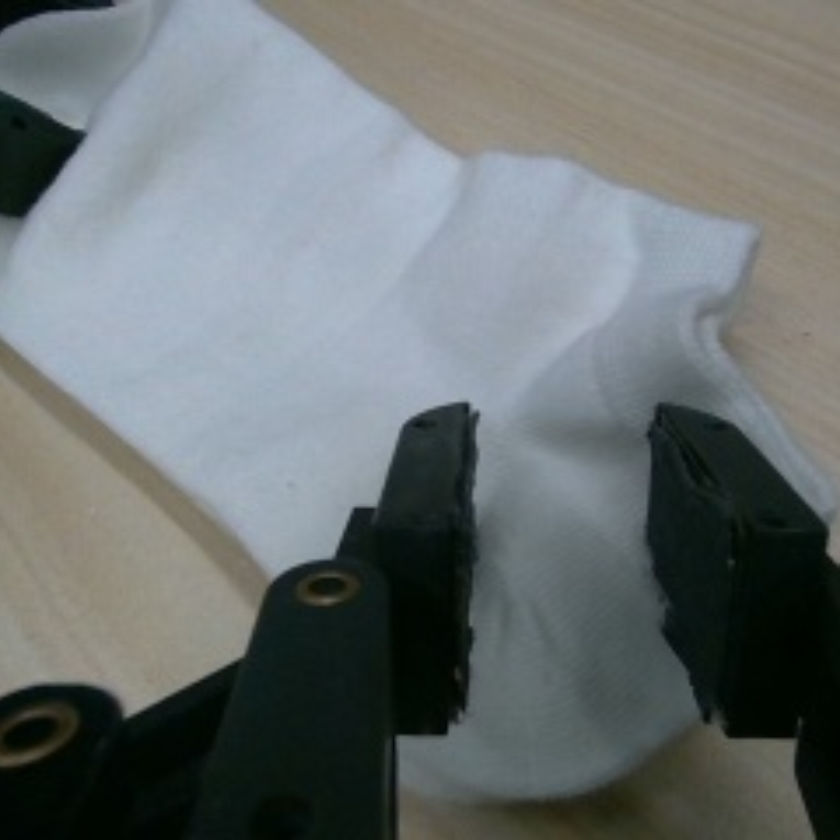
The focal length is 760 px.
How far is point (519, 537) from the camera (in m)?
0.097
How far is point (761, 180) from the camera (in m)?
0.147
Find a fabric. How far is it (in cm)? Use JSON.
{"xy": [278, 278], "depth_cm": 13.5}
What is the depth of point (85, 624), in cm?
11.8
